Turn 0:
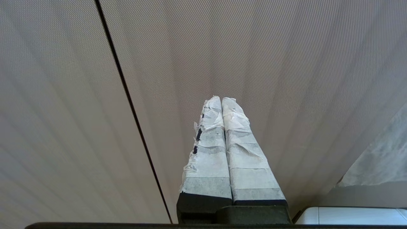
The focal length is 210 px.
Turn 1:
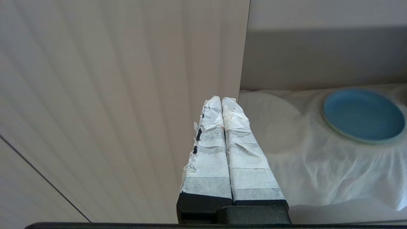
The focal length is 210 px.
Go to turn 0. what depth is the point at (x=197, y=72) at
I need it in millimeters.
~259 mm
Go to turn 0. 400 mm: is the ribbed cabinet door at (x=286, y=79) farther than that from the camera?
no
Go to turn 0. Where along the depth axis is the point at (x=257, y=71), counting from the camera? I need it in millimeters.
~264 mm
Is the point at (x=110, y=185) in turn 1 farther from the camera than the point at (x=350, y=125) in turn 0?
yes
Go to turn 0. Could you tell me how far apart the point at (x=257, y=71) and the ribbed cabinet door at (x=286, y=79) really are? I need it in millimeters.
~43 mm
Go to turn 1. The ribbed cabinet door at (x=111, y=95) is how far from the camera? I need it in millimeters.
~314 mm
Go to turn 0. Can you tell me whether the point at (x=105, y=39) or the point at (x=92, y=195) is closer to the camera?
the point at (x=105, y=39)
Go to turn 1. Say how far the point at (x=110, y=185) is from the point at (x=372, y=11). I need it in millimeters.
~574 mm
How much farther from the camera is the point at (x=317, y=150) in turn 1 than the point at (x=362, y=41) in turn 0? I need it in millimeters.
302 mm
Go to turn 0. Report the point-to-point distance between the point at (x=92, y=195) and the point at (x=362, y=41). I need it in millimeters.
~543 mm
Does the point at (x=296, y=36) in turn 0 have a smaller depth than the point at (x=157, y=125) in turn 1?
yes
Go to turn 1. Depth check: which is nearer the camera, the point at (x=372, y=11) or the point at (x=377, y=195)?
the point at (x=372, y=11)
